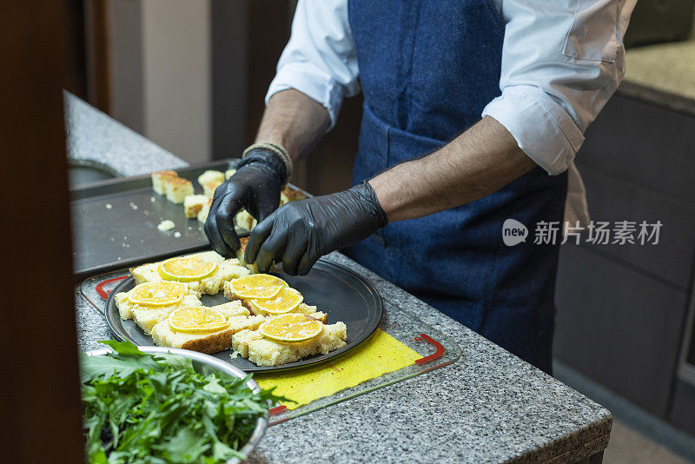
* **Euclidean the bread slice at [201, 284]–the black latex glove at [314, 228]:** 15 cm
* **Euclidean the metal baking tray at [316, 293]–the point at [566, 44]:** 41 cm
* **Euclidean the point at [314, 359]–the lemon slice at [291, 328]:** 4 cm
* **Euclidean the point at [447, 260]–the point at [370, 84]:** 27 cm
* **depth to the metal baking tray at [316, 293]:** 137 cm
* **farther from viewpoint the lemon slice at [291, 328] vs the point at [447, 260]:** the point at [447, 260]
